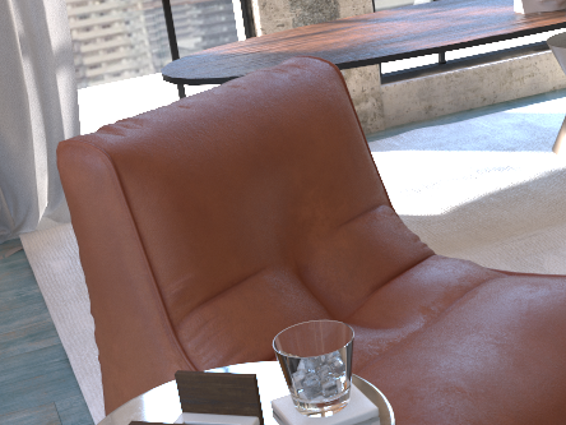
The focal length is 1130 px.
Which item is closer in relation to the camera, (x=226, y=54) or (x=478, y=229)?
(x=478, y=229)

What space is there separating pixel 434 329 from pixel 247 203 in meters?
0.41

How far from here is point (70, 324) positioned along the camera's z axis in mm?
3129

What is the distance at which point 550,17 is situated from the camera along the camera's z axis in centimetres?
356

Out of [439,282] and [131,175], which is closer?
[131,175]

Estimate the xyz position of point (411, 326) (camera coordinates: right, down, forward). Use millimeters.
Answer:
(236, 209, 2064)

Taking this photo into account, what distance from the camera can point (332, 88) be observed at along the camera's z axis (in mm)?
2310

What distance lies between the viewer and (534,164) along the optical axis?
387cm

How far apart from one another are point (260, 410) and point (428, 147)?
3.06 m

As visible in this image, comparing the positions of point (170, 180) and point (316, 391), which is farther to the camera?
point (170, 180)

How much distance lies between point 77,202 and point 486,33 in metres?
1.83

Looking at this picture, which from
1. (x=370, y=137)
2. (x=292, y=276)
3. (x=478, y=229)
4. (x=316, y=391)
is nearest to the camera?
(x=316, y=391)

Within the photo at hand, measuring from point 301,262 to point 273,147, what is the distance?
9.1 inches

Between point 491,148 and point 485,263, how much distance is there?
108 cm

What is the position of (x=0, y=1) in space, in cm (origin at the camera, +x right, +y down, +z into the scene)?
(-88, -66, 366)

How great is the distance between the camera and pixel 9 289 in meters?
3.47

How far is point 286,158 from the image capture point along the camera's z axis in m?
2.16

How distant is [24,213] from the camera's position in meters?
3.85

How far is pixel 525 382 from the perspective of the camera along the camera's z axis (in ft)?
6.02

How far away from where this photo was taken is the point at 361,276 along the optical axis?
2.20m

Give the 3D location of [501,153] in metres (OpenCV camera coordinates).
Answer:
(0.79, -0.21, 4.03)

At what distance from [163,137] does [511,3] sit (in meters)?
2.18

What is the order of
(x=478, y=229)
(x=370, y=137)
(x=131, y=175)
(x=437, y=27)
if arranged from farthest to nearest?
(x=370, y=137)
(x=437, y=27)
(x=478, y=229)
(x=131, y=175)
